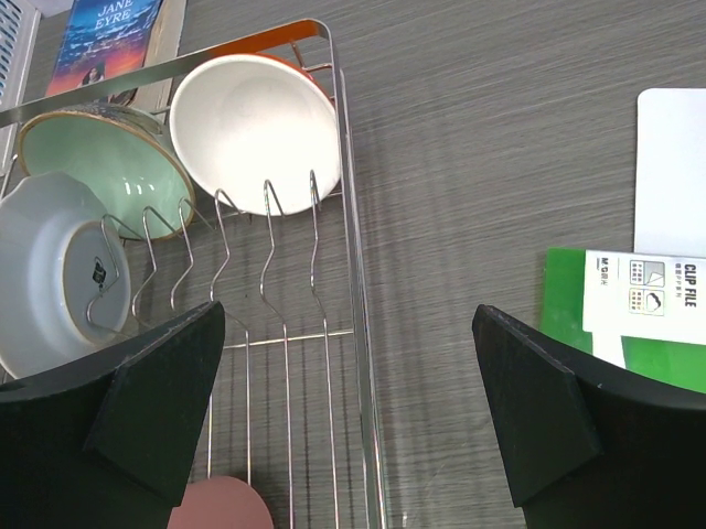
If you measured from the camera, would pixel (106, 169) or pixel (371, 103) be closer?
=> pixel (106, 169)
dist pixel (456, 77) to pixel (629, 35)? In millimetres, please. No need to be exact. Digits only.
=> 135
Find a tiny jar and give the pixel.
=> Not in this picture
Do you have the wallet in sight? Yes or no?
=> No
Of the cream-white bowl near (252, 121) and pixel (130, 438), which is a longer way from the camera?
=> cream-white bowl near (252, 121)
